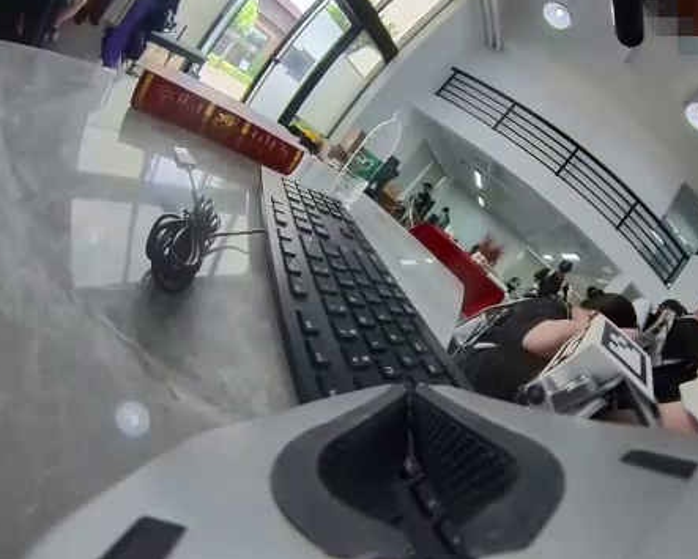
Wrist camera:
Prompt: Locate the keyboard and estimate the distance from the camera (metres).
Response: (350, 295), 0.18 m

